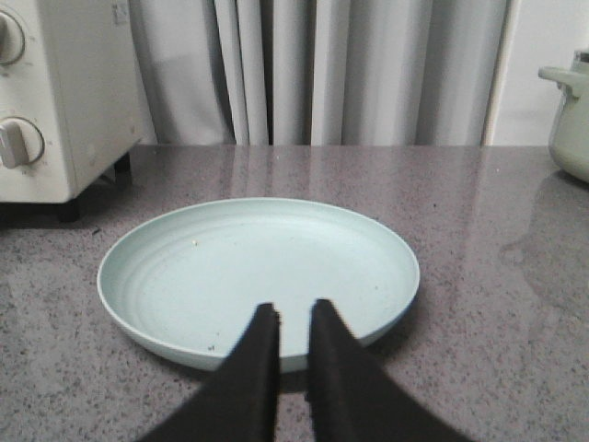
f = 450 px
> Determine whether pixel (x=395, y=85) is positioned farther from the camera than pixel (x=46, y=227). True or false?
true
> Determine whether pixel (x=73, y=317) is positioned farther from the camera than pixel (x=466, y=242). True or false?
false
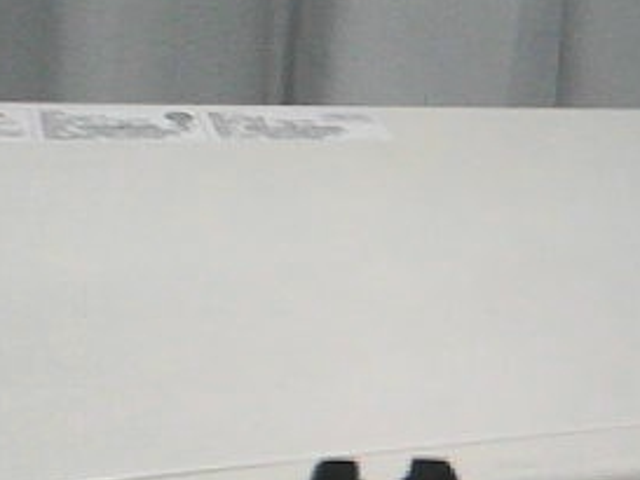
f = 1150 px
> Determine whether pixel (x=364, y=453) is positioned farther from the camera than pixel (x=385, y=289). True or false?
false
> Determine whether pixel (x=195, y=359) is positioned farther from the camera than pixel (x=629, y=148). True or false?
false
